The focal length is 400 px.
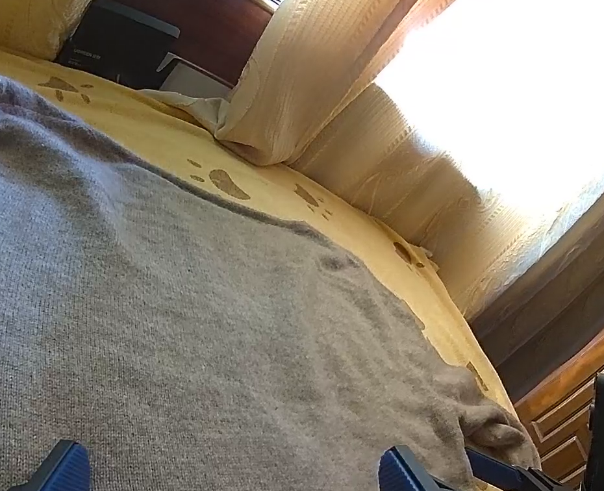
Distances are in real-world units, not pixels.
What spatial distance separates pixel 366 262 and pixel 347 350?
0.689 feet

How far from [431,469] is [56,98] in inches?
15.32

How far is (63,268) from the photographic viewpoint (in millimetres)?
144

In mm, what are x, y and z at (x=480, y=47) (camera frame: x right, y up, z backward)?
(248, 279, -459)

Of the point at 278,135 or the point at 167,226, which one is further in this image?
the point at 278,135

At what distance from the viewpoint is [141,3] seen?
33.3cm

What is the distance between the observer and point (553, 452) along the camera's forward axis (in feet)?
4.854

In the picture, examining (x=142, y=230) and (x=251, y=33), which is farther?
(x=251, y=33)

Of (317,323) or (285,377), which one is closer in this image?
(285,377)

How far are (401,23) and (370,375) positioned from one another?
1.167 ft

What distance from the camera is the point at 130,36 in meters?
0.341

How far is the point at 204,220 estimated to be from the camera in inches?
10.23

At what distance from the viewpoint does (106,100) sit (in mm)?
313

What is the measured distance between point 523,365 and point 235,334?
98.1 centimetres

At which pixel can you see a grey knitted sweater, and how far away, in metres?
[112, 334], 0.138 metres

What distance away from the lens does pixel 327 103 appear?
43.6 centimetres

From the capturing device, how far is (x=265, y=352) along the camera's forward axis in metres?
0.196

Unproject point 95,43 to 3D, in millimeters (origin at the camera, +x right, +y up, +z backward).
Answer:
(-190, 217, -328)
